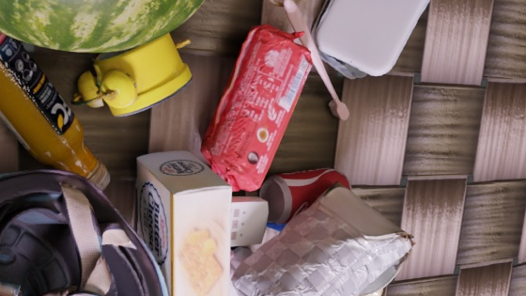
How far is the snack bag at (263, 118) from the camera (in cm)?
86.9
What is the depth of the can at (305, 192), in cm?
94.9
